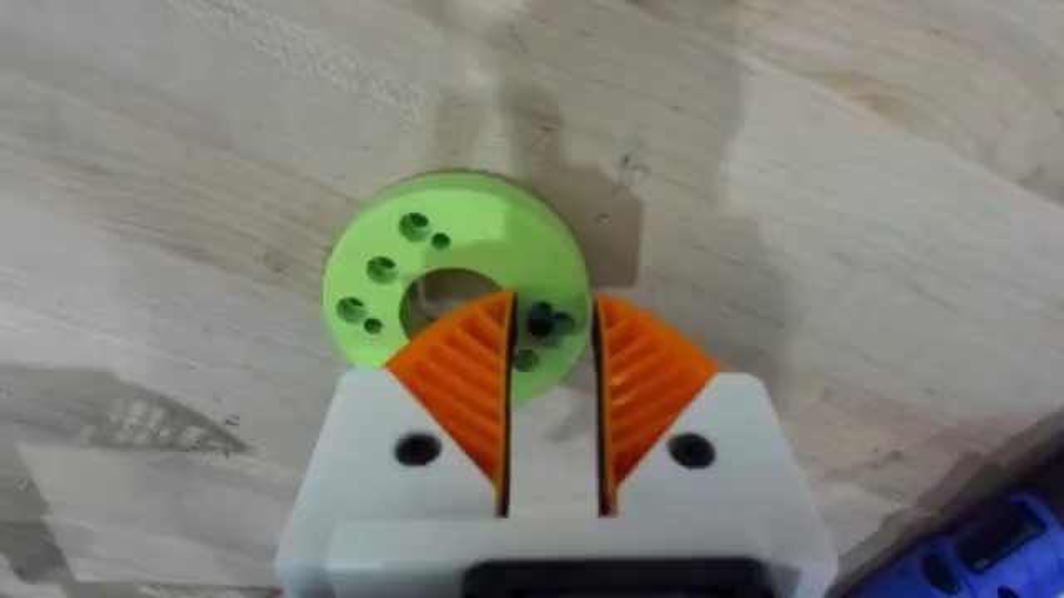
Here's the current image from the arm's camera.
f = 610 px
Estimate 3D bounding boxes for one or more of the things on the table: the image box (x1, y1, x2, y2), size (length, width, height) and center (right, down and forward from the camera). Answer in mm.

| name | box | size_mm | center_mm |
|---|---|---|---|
| green plastic ring | [323, 173, 592, 404] | [83, 67, 30] | [-23, -7, 197] |

